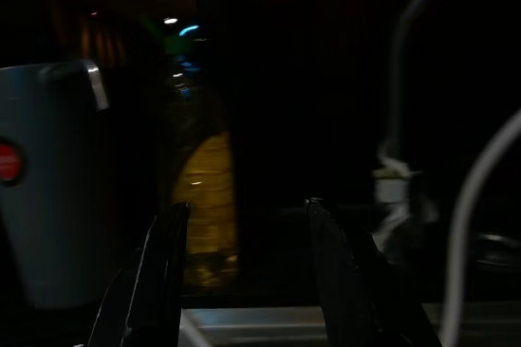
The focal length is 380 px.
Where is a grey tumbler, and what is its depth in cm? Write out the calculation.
Pixel: (23, 180)
Edges: (28, 65), (62, 308)
Apparent size = sqrt((62 - 28)^2 + (308 - 65)^2) = 245 px
Physical size ≈ 23.6 cm
Distance = focal length * physical size / apparent size = 380 * 23.6 / 245 = 36.6 cm
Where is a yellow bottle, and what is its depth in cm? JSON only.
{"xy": [203, 199], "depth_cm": 40.4}
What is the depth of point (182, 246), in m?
0.088
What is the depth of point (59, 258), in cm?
36.3
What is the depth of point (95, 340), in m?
0.063
